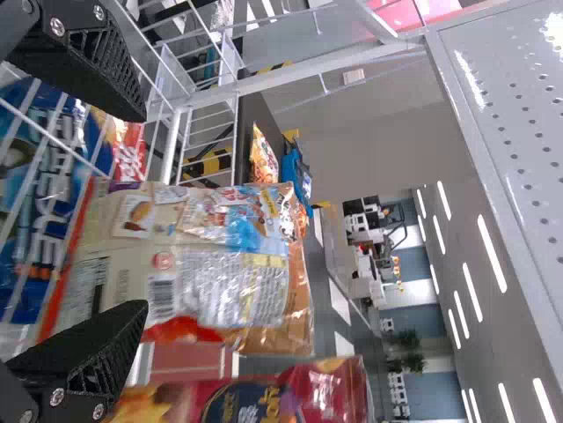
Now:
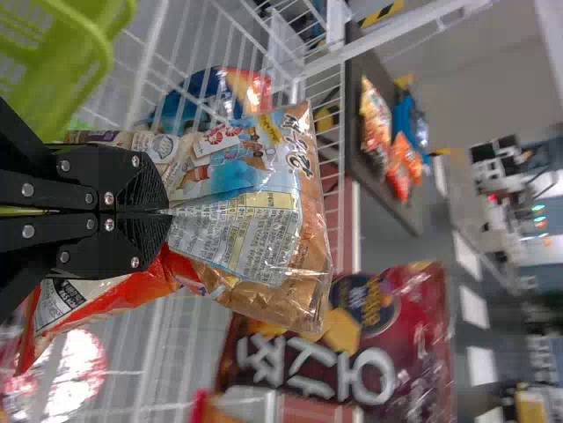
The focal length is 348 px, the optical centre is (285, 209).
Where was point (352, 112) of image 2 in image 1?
[241, 158]
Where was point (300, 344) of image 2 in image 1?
out of view
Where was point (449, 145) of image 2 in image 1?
[329, 199]
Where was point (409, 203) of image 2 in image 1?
hidden
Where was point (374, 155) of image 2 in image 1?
hidden
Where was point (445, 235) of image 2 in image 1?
[322, 282]
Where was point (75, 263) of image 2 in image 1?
on the gripper
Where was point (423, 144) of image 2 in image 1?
[308, 196]
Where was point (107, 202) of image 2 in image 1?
moved
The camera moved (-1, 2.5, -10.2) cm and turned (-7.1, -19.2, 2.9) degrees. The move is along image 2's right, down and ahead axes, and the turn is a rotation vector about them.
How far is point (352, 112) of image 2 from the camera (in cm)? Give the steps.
Match in image 1: (241, 158)
Lens distortion: small
With the camera's turn undone = (241, 158) rotated by (7.1, 19.2, -2.9) degrees = (356, 111)
Parallax in x = 356 - 352 = 4 px, too small to triangulate
Depth by eye: about 126.5 cm
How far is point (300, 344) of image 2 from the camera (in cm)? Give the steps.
Match in image 1: out of view, so can't triangulate
Depth by eye: about 33.6 cm
